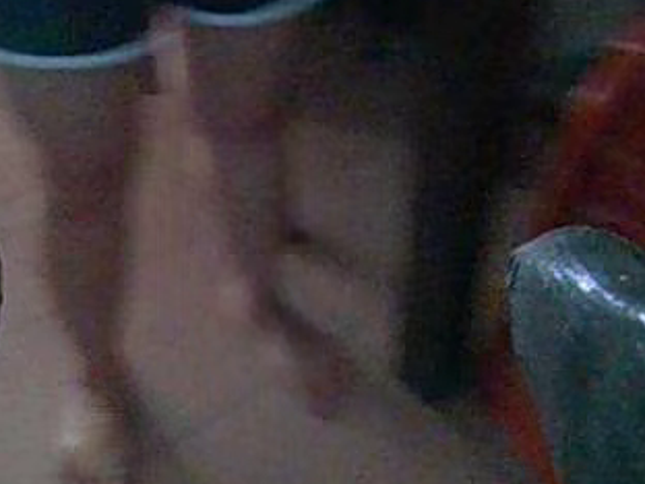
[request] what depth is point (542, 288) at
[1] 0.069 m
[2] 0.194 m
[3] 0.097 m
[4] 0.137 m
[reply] 3
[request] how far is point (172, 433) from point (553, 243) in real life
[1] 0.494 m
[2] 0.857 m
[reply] 2
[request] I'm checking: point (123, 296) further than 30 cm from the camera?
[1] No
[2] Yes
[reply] 2
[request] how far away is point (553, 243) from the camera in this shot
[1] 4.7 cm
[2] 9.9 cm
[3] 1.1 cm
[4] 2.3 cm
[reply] 2
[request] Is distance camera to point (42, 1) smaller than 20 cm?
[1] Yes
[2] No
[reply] 2
